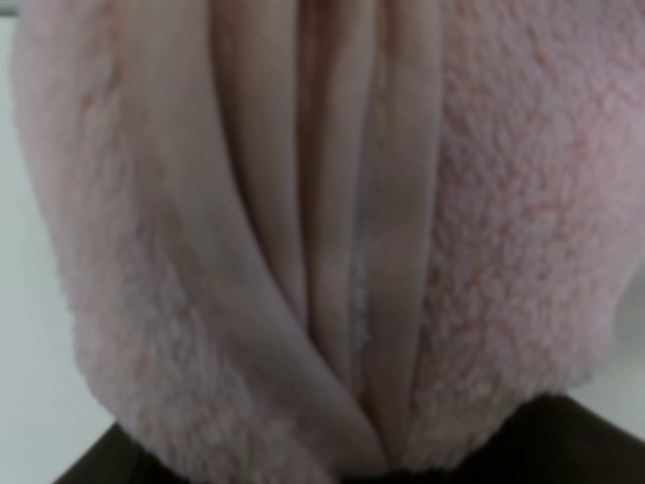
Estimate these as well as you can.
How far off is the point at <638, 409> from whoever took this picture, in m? 0.159 meters.
